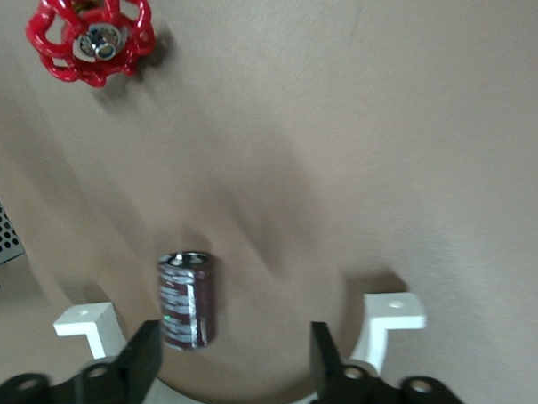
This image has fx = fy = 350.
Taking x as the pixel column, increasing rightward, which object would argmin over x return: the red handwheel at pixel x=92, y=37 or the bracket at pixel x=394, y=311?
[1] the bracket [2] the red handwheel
2
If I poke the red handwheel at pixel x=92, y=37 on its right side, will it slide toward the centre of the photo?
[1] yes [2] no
2
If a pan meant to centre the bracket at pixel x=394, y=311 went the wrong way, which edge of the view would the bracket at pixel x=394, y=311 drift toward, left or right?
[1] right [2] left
1
